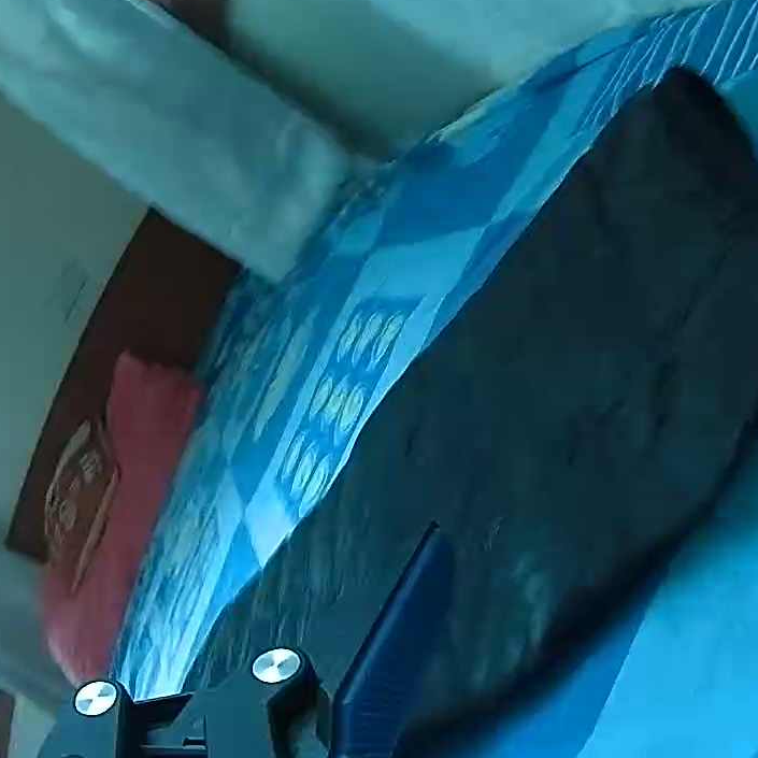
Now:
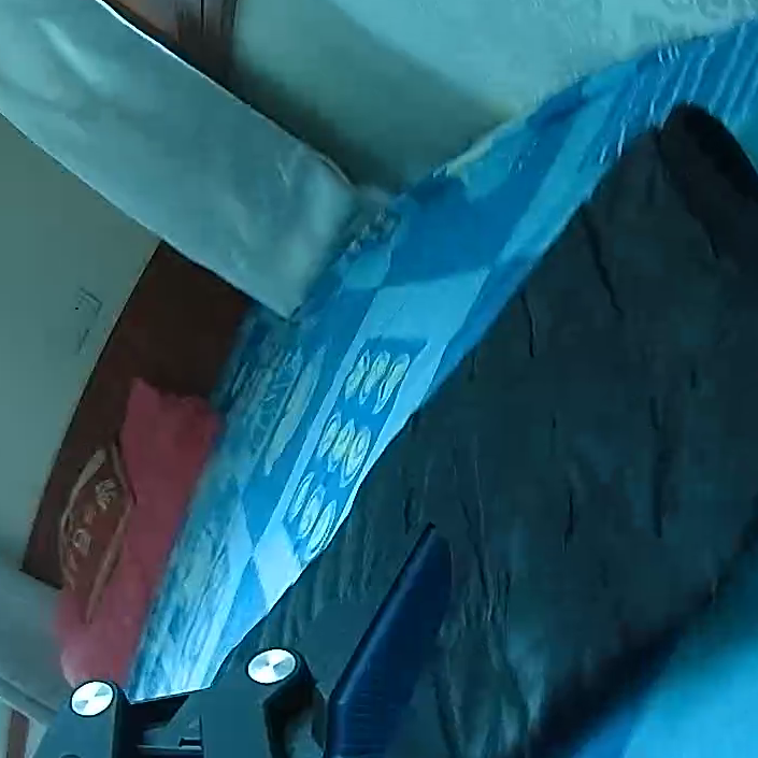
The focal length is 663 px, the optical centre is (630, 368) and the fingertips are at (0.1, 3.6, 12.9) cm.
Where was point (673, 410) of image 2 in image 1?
[669, 337]
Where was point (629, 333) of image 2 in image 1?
[627, 272]
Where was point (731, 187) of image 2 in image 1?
[724, 140]
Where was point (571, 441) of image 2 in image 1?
[571, 375]
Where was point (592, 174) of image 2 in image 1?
[588, 134]
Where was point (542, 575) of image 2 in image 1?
[544, 498]
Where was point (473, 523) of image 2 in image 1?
[475, 461]
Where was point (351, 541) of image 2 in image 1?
[348, 494]
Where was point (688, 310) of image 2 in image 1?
[683, 248]
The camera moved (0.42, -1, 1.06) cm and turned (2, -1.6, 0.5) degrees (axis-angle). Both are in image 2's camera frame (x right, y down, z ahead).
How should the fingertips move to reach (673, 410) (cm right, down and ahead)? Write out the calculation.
Match in image 1: (669, 337)
Lens distortion: small
Corrected for the turn = (669, 337) rotated by (-2, 1.6, -0.5) degrees = (687, 360)
Parallax in y = 360 - 410 = -50 px
Pixels from centre = 360 - 368 = -8 px
Depth = (focal length * move down - pixels from centre * move ahead) / parallax = (663 * (-1) - (-8) * 1.06) / (-50) = (-663 - (-8.48)) / (-50) = -654.52 / (-50) = 13.1 cm
Right of the camera = (x - centre x) * depth / focal length = (673 - 630) * 13.1 / 663 = 0.8 cm
Down from the camera = (y - centre y) * depth / focal length = (410 - 368) * 13.1 / 663 = 0.8 cm
From the fingertips = (right, down, depth) - fingertips = (0.8, 0.8, 13.1) - (0.1, 3.6, 12.9) = (0.7, -2.8, 0.2) cm
Between the fingers? no
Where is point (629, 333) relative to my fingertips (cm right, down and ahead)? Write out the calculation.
Match in image 1: (627, 272)
Lens distortion: small
Corrected for the turn = (627, 272) rotated by (-2, 1.6, -0.5) degrees = (645, 295)
Parallax in y = 295 - 333 = -38 px
Pixels from centre = 295 - 368 = -73 px
Depth = (focal length * move down - pixels from centre * move ahead) / parallax = (663 * (-1) - (-73) * 1.06) / (-38) = (-663 - (-77.38)) / (-38) = -585.62 / (-38) = 15.4 cm
Right of the camera = (x - centre x) * depth / focal length = (629 - 630) * 15.4 / 663 = 0.0 cm
Down from the camera = (y - centre y) * depth / focal length = (333 - 368) * 15.4 / 663 = -0.8 cm
From the fingertips = (right, down, depth) - fingertips = (0.0, -0.8, 15.4) - (0.1, 3.6, 12.9) = (-0.1, -4.4, 2.5) cm
Between the fingers? no
